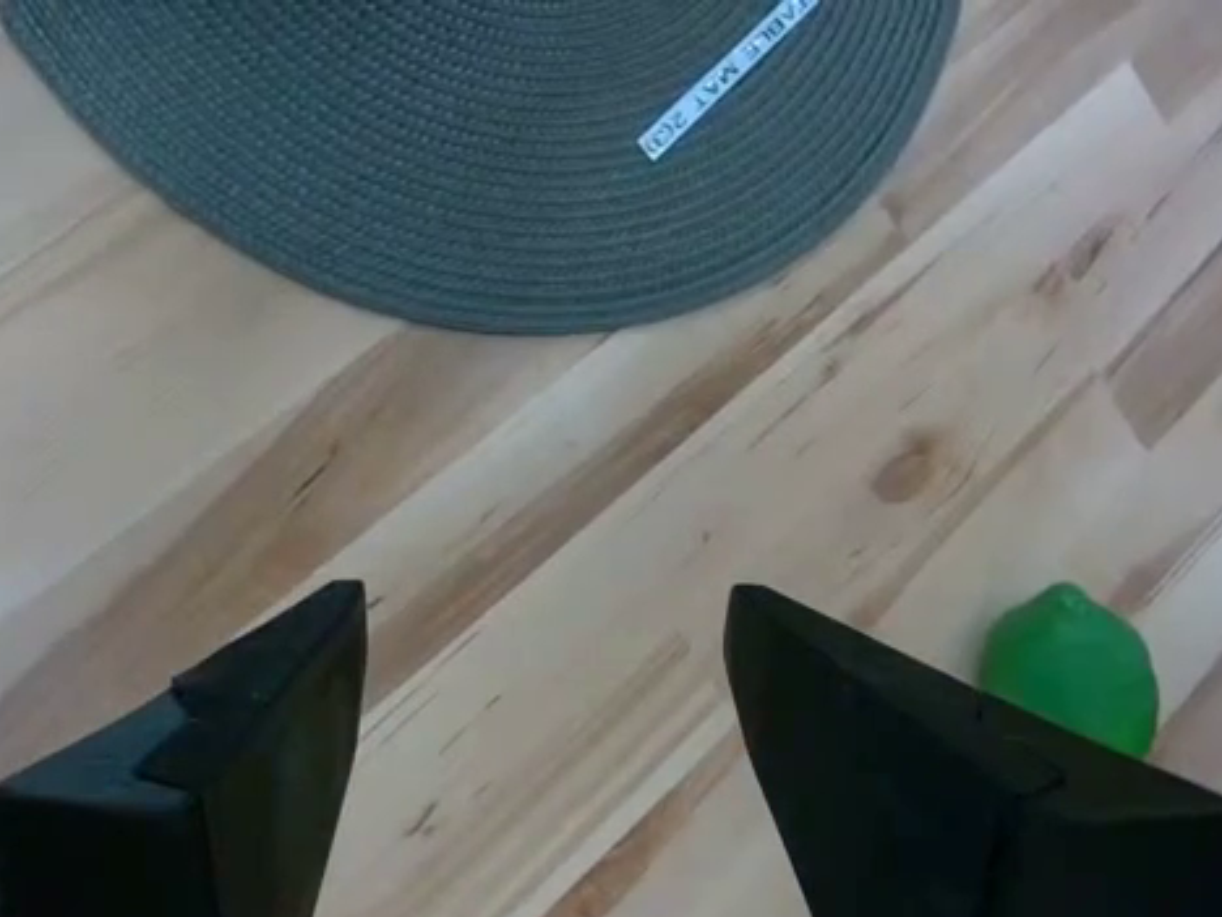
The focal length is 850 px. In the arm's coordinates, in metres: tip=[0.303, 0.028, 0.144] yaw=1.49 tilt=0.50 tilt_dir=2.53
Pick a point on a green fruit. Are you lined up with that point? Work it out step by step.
Green fruit: pixel (1064, 662)
Going straight down, the gripper lands at: (383, 577)
Gap right in the image ≈ 0.230 m
Gap up in the image ≈ -0.031 m
Image right, in the arm's axes = (cos(yaw), sin(yaw)) = (cos(1.49), sin(1.49)) = (0.081, 0.997)
Image up, in the arm's axes = (-sin(yaw), cos(yaw)) = (-0.997, 0.081)
Move = gap right * image right + gap up * image up = 0.230 * (0.081, 0.997) + (-0.031) * (-0.997, 0.081) = (0.050, 0.227) m
Goal = tip + move = (0.303, 0.028) + (0.050, 0.227) = (0.353, 0.255) m
Length of the move = sqrt(0.050^2 + 0.227^2) = 0.232 m
Lined up (within 0.02 m)? 0.232 >= 0.02, so no
